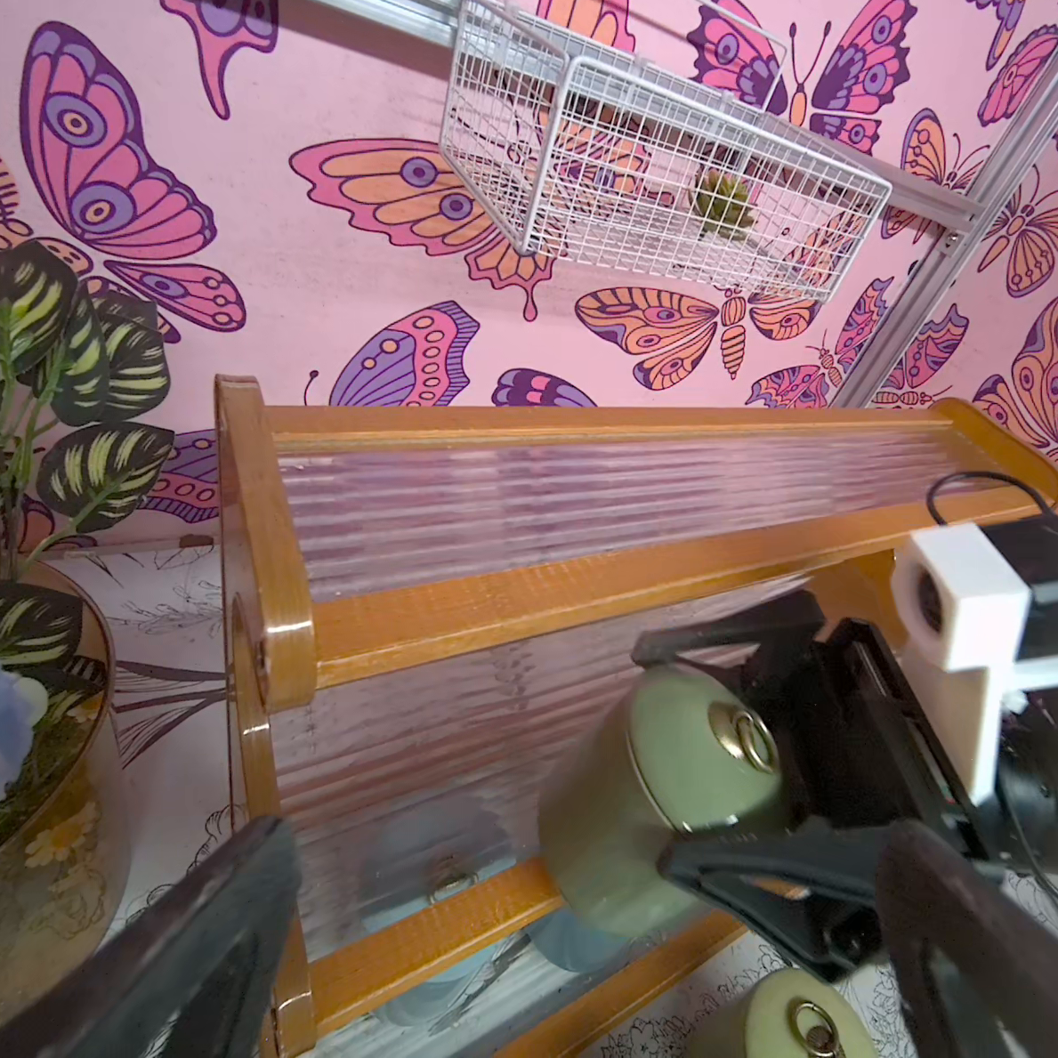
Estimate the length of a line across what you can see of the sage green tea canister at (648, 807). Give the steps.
Actual size ≈ 10.6 cm
Opposite edges: (558, 887), (754, 714)
Size in the image = √((754 - 558)² + (887 - 714)²) = 261 px
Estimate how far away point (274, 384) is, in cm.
48.5
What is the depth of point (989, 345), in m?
0.75
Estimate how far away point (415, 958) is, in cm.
22.0
